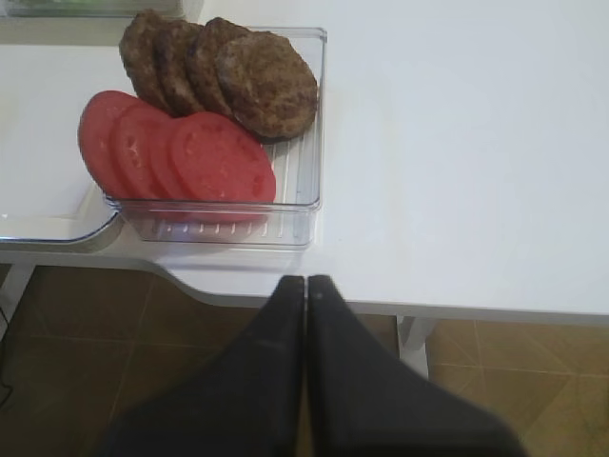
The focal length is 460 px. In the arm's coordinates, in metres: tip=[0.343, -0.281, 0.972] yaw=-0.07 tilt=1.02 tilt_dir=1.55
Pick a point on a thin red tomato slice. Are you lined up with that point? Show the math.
Thin red tomato slice: pixel (105, 109)
Where the gripper would land if it went straight down: (323, 435)
Gap right in the image: about -0.132 m
Gap up in the image: about 0.174 m
Image right, in the arm's axes = (cos(yaw), sin(yaw)) = (cos(-0.07), sin(-0.07)) = (0.998, -0.070)
Image up, in the arm's axes = (-sin(yaw), cos(yaw)) = (0.070, 0.998)
Move = gap right * image right + gap up * image up = -0.132 * (0.998, -0.070) + 0.174 * (0.070, 0.998) = (-0.120, 0.183) m
Target = tip + move = (0.343, -0.281) + (-0.120, 0.183) = (0.223, -0.098) m
Length of the move = sqrt((-0.120)^2 + 0.183^2) = 0.219 m
Lined up (within 0.02 m)? 0.219 >= 0.02, so no
